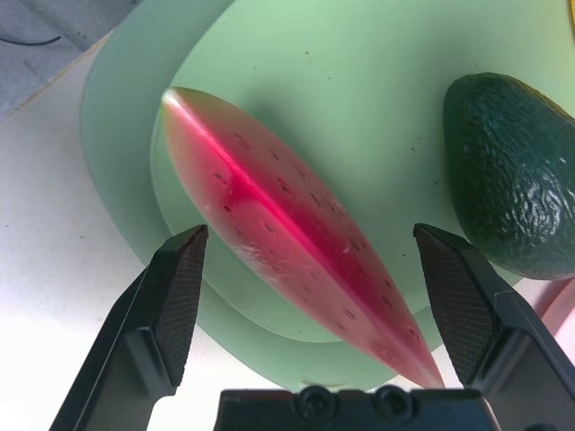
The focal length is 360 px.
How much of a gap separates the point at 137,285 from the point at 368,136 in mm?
119

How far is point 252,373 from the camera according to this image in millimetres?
180

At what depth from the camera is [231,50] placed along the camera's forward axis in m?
0.141

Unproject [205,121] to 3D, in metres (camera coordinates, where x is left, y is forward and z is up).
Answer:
(0.021, 0.097, 0.026)

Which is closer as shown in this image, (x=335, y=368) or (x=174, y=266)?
(x=174, y=266)

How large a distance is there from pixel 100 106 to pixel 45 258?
0.070m

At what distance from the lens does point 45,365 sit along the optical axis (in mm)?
163

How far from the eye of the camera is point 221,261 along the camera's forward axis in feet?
0.546

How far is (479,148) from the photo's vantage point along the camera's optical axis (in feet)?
0.492

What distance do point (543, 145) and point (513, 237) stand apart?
1.51 inches

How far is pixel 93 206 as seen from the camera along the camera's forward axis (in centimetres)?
15.0

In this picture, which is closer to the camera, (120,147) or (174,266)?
(174,266)

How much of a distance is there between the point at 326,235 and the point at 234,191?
30mm

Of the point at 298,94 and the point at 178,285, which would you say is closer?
the point at 178,285

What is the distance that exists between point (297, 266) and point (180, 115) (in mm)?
55

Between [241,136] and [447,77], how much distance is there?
119 mm

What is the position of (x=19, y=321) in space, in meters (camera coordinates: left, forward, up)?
(0.118, 0.156, -0.048)

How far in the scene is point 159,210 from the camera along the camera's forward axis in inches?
6.15

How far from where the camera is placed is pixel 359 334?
0.113 m

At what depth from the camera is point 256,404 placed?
61 millimetres

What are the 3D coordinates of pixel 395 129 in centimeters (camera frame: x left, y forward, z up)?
(-5.3, 16.7, 4.0)
